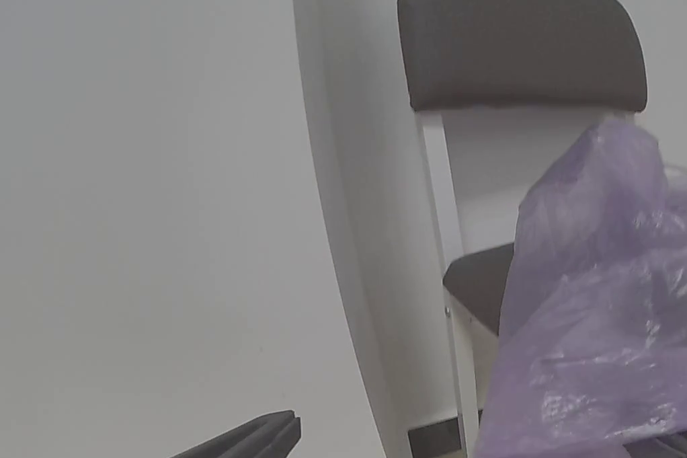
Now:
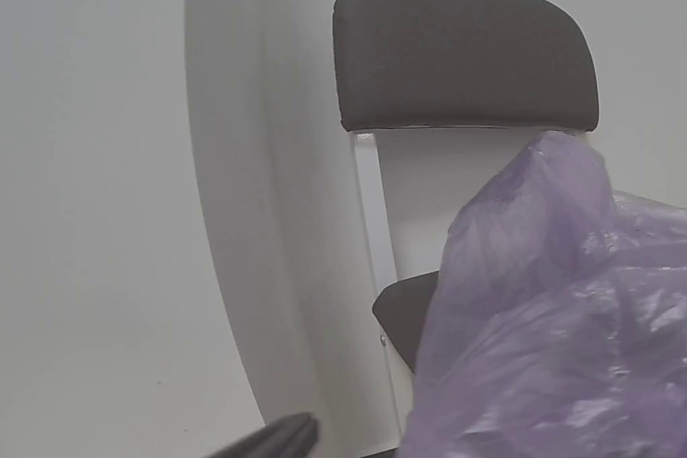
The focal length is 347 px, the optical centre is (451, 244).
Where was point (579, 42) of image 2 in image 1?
[627, 26]
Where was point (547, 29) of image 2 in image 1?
[597, 12]
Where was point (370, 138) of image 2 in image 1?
[437, 119]
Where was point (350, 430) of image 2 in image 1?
[406, 401]
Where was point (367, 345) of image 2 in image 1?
[426, 319]
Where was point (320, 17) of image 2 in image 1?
[379, 4]
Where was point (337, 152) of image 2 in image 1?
[401, 133]
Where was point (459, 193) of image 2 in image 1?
[515, 172]
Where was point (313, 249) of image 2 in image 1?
[377, 227]
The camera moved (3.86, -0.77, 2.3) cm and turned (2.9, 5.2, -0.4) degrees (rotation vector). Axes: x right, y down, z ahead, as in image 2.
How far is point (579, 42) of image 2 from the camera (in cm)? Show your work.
In image 1: (627, 26)
Lens distortion: too large to triangulate
Depth by eye ~ 46.4 cm
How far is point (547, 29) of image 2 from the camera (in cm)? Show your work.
In image 1: (597, 12)
Lens distortion: too large to triangulate
Depth by eye ~ 43.2 cm
